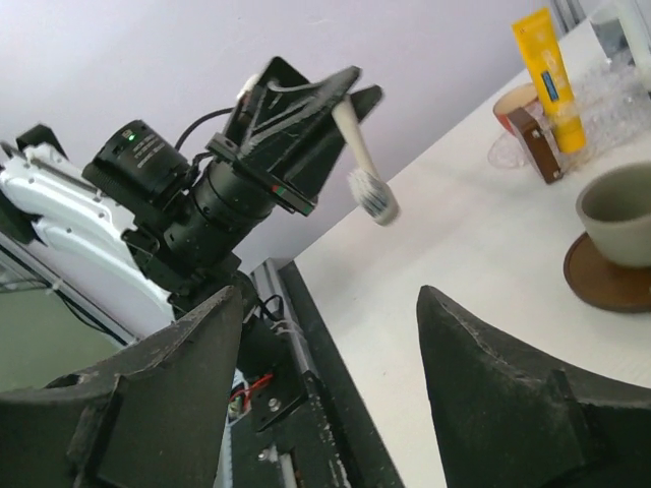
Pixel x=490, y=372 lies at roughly 8.1 cm from the camera.
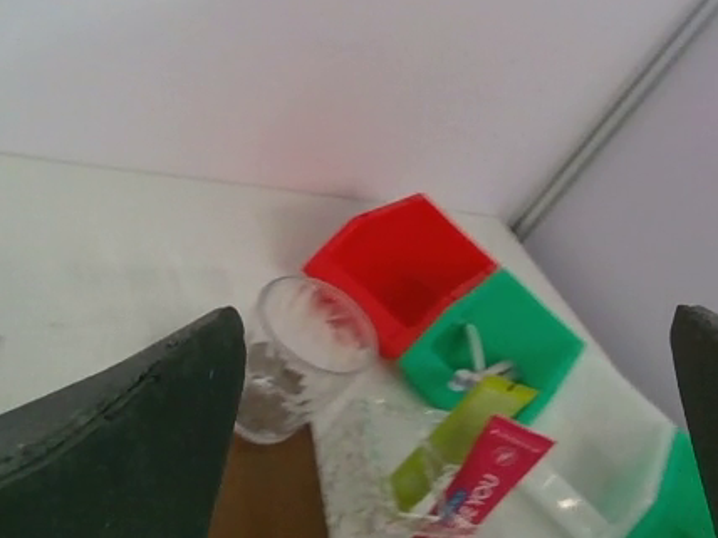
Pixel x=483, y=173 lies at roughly 93.5 cm from the camera.
